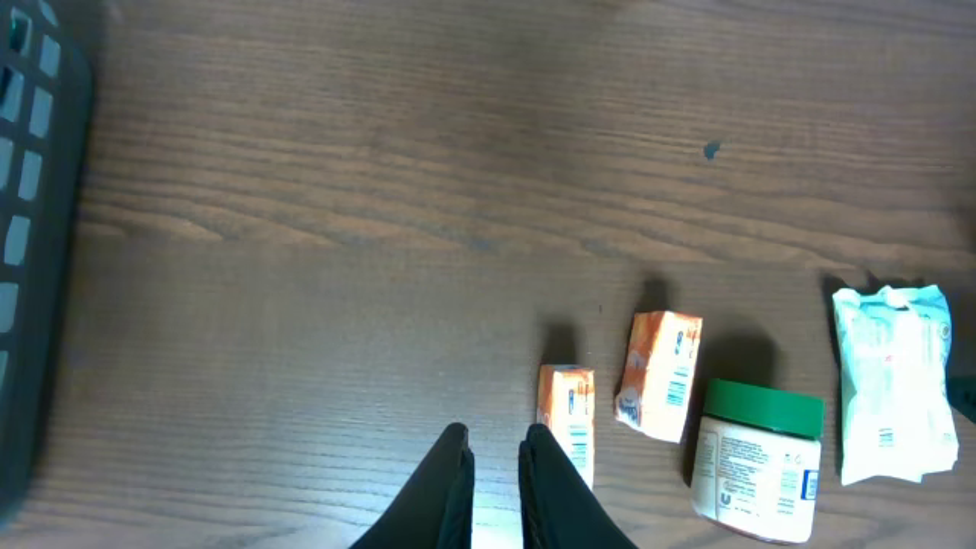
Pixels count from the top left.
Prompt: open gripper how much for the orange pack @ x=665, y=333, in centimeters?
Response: about 4.2 cm

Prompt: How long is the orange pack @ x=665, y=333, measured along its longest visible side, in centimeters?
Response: about 7.1 cm

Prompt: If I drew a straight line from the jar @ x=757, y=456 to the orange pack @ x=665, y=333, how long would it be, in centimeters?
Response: about 8.5 cm

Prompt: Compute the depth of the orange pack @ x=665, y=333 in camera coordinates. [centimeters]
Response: about 29.3 cm

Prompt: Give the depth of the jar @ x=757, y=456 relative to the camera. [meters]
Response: about 0.279 m

